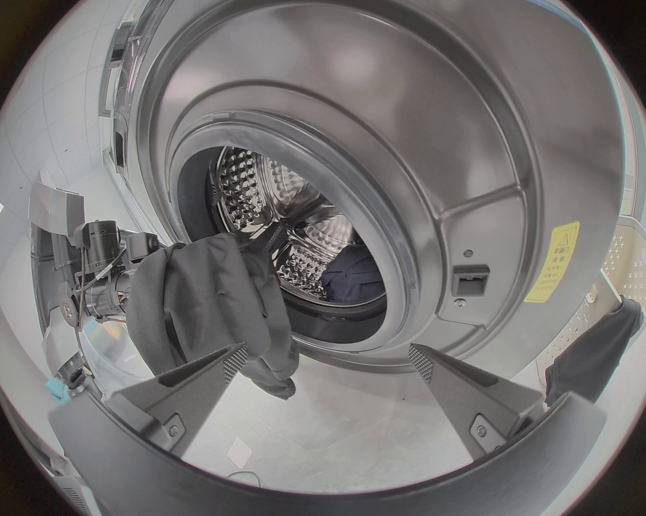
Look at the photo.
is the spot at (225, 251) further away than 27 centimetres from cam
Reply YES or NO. NO
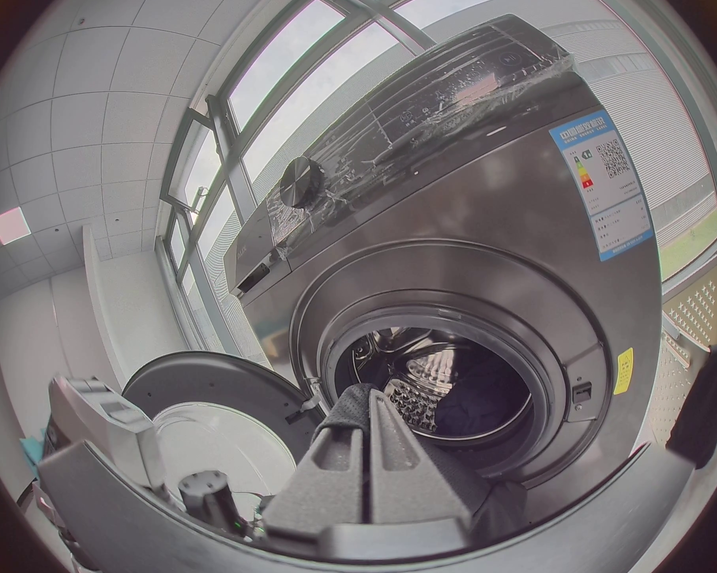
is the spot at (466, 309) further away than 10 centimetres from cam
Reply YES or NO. YES
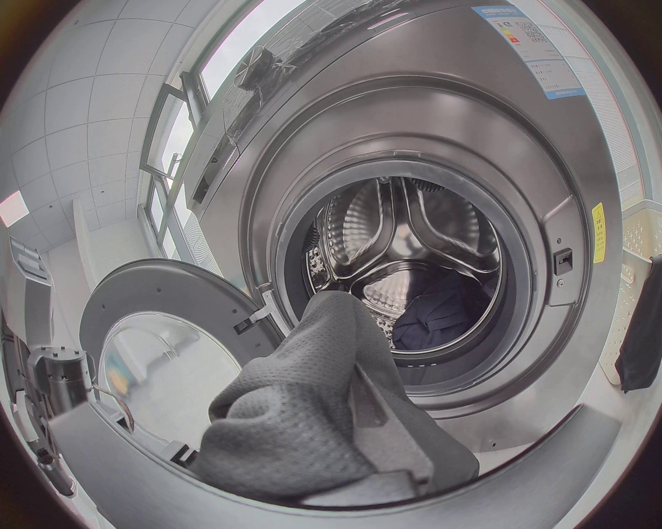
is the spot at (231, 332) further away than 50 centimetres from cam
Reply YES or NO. NO
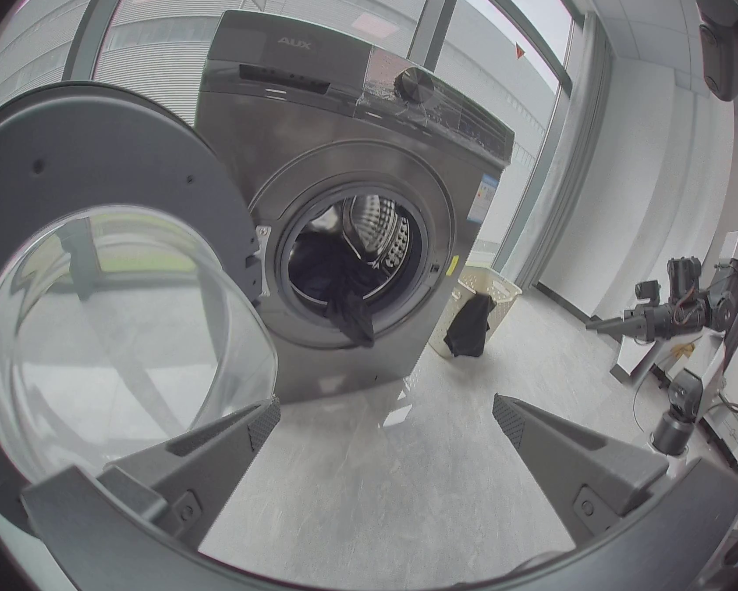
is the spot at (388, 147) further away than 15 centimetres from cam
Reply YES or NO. YES
